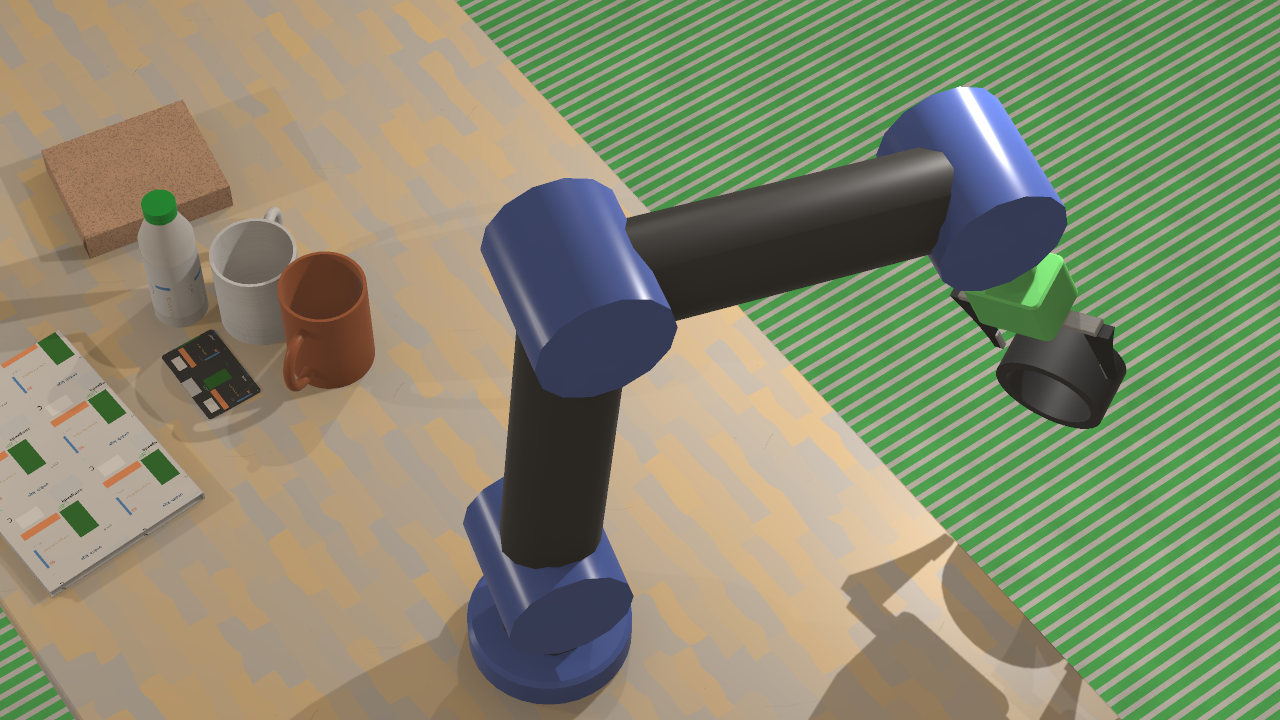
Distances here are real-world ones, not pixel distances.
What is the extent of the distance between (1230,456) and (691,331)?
984mm

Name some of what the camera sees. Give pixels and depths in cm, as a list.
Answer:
- card (211, 374): 231.8 cm
- bottle (171, 262): 227.2 cm

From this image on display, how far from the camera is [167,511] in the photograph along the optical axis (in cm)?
222.2

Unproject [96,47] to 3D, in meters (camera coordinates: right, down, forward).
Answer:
(-0.536, -0.308, 2.549)

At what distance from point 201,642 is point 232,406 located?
24.0 centimetres

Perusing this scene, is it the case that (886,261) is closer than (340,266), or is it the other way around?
(886,261)

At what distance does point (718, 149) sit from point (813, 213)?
1520 mm

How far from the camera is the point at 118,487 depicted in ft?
7.336

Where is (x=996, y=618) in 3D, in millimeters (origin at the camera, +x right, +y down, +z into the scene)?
(301, 218, 2179)

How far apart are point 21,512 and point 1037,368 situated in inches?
34.33

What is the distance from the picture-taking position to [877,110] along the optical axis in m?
3.387

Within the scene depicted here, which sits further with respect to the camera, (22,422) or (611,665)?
(22,422)

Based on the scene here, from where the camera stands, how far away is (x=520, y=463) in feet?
6.294

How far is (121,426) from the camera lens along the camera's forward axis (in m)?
2.273

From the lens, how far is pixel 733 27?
3.471 meters

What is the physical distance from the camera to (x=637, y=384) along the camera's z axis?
231.7 centimetres

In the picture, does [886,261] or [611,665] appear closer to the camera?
[886,261]

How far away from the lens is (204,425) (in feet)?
7.502
